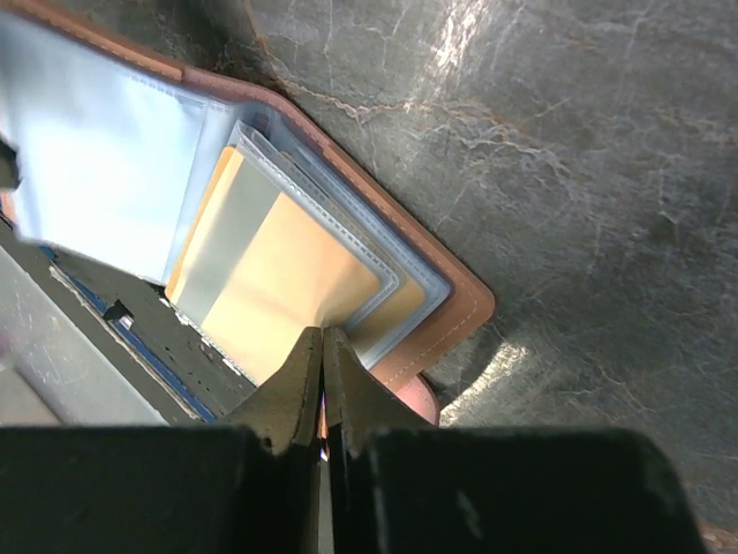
Has the point at [688, 270] got more than 6 cm of space between it and the camera? True or false? -> true
What depth does the camera see the point at [130, 158] at? Answer in cm. Use a full sentence. -> The estimated depth of the point at [130, 158] from the camera is 13 cm.
Which is nearer in depth, the point at [728, 442] or the point at [323, 259]? Use a full sentence. -> Of the point at [728, 442] and the point at [323, 259], the camera is closer to the point at [728, 442].
what is distance of the point at [182, 222] to the camera
Answer in cm. Use a full sentence. -> From the viewpoint of this photo, the point at [182, 222] is 15 cm away.
What depth would a depth sensor at the camera report for the point at [477, 402]? Answer in cm. Use a full sentence. -> Measured from the camera, the point at [477, 402] is 14 cm away.
